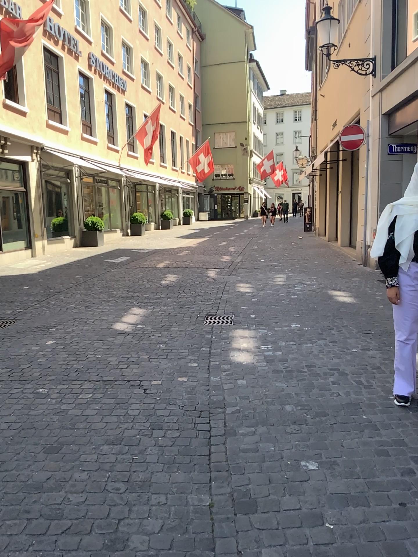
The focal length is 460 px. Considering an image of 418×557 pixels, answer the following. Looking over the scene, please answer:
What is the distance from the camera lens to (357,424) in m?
2.93

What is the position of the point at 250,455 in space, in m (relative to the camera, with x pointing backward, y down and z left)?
(-2.64, 1.01, -0.23)

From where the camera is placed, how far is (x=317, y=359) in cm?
422

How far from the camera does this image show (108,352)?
455 cm

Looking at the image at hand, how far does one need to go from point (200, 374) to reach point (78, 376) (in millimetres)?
1022

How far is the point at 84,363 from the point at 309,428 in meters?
2.20

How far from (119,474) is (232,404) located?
3.59 feet

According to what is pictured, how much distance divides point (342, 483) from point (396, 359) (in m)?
1.00

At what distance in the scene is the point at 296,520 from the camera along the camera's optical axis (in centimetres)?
208

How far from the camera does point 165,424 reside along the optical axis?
3.03 meters

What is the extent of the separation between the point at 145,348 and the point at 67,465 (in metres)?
2.22

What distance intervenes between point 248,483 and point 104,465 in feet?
2.58

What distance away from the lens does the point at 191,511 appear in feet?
7.09

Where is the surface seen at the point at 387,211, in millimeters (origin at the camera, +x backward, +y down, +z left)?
(-3055, -433, -1168)

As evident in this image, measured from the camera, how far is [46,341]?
4.91 meters

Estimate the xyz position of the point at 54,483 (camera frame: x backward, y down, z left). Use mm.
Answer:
(-2365, 1050, 791)

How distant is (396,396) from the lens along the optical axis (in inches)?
118

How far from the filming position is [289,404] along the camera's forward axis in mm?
3279
